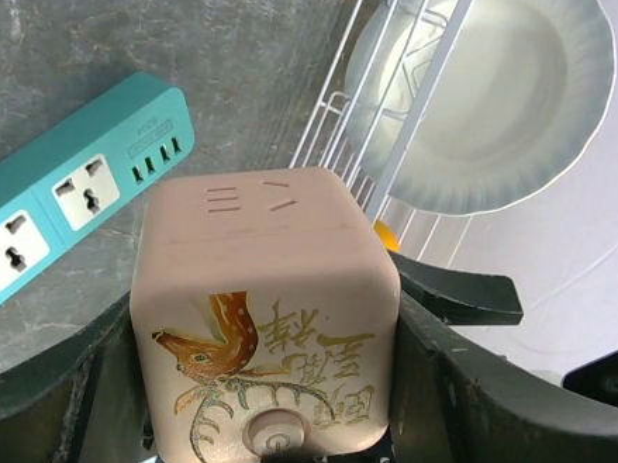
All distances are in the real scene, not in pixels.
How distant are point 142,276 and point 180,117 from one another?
0.231 m

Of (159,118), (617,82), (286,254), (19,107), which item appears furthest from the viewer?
(617,82)

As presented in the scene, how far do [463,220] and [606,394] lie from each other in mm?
519

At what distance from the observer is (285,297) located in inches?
4.34

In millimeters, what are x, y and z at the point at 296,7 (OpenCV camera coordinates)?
(-10, -169, 416)

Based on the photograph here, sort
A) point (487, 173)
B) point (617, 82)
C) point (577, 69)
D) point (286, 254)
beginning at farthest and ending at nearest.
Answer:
point (617, 82) > point (487, 173) > point (577, 69) > point (286, 254)

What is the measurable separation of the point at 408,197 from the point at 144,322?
0.371m

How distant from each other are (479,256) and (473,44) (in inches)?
13.34

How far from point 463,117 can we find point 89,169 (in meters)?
0.308

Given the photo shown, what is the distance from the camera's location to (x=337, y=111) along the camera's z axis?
48.1 centimetres

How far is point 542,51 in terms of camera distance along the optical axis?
42.3 cm

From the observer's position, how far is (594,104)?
394mm

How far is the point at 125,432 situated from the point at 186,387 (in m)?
0.015

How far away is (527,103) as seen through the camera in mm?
435

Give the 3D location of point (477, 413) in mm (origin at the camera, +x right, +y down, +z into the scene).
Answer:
(24, 26, 80)

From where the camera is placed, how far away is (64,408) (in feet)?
0.263

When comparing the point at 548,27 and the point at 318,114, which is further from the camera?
the point at 318,114

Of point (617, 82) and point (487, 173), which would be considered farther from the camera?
point (617, 82)

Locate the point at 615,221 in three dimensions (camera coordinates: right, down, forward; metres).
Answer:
(0.355, -0.011, 0.659)

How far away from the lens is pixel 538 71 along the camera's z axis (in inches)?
16.79

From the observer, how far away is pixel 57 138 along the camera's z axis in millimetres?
281

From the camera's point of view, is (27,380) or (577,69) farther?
(577,69)

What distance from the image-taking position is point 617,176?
65.8cm
